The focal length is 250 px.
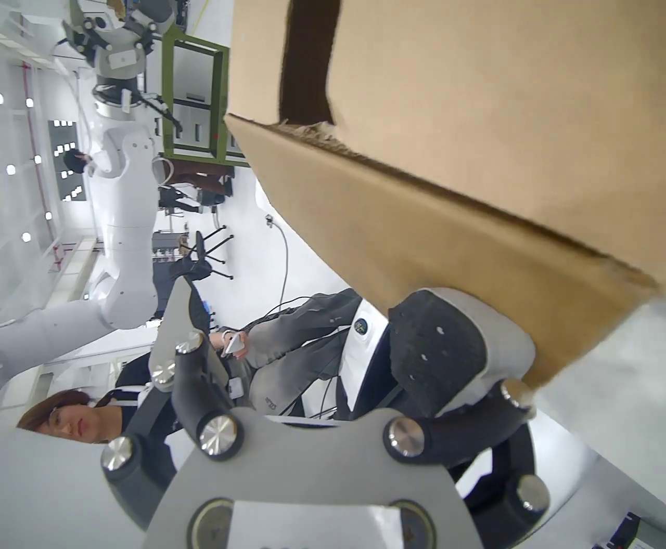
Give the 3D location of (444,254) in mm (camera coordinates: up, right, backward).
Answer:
(5, 42, -85)

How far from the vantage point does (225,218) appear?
341.3 cm

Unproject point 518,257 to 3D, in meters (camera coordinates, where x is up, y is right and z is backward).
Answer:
(0.003, 0.050, -0.061)

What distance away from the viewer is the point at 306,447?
55mm

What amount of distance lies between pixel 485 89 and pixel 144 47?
1.616 ft

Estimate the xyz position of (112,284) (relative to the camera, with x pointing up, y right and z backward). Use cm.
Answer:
(-2.9, -41.3, -47.3)

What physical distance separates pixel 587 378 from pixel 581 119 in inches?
8.17

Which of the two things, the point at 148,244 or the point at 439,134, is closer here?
the point at 439,134

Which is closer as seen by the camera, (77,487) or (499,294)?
(499,294)

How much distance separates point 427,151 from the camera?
72 millimetres

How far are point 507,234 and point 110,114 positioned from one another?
20.84 inches

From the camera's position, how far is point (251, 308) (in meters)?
2.70

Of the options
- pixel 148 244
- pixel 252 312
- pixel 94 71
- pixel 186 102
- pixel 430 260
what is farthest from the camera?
pixel 252 312

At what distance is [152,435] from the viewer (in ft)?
0.23

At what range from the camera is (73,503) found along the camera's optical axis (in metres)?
0.22

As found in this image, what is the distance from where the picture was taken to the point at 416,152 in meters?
0.07

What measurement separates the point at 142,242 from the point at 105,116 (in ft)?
0.73

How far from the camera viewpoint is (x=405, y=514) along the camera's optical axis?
4.6 cm

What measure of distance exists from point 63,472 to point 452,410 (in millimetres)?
402

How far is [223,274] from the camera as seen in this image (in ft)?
11.05

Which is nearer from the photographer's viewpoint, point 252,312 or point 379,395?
point 379,395

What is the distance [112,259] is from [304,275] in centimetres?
128.7

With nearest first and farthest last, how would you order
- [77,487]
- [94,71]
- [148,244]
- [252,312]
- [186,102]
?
[77,487]
[94,71]
[148,244]
[186,102]
[252,312]
